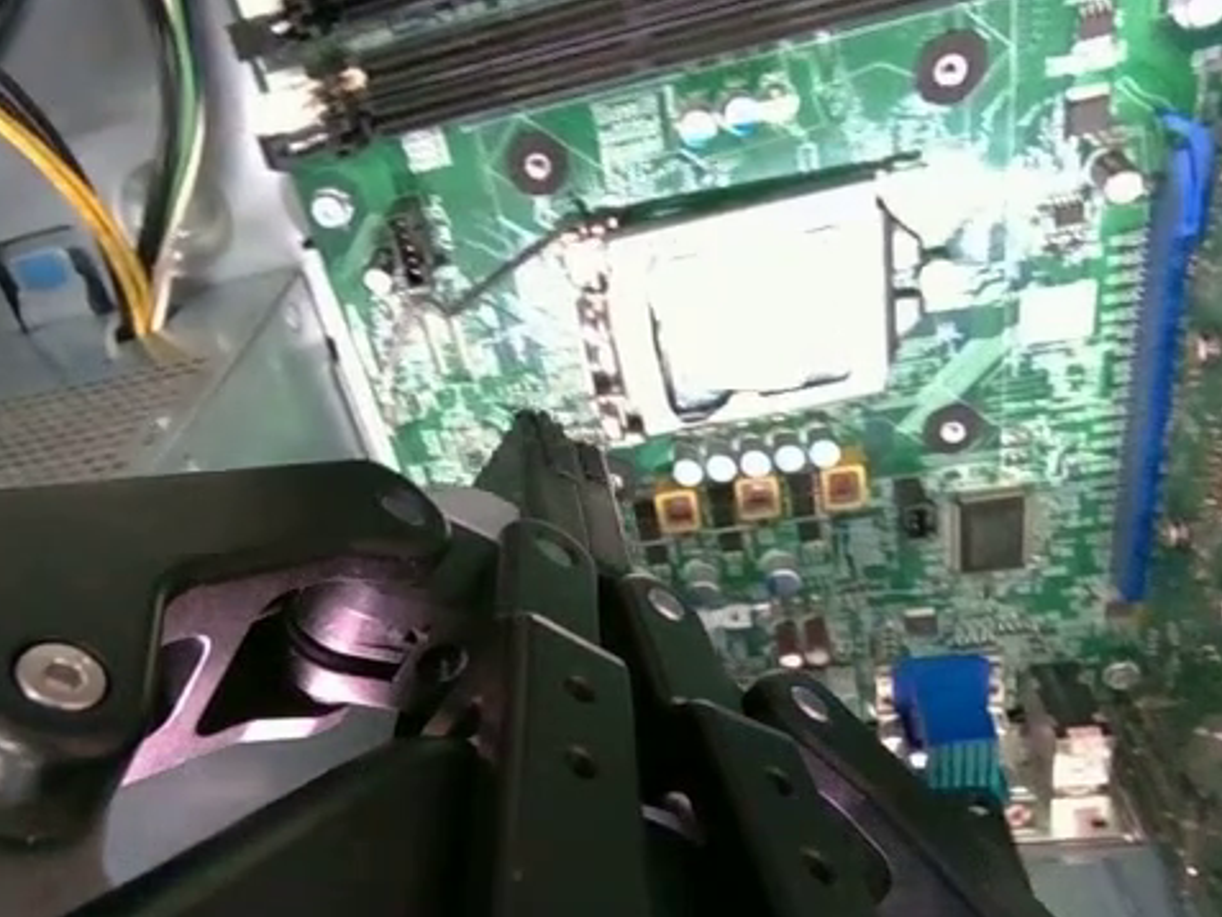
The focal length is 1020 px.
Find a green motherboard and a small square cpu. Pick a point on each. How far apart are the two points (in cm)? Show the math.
Green motherboard: at (1036, 170), depth ≈ 18.7 cm
Small square cpu: at (767, 298), depth ≈ 20.1 cm
Gap in the image plane ≈ 5.1 cm
Depth gap = 20.1 − 18.7 = 1.4 cm
Distance = √(gap in the image plane² + depth gap²) = √(5.1² + 1.4²) = 5.3 cm
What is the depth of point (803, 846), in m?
0.086
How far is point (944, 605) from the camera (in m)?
0.249
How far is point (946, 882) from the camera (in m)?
0.099
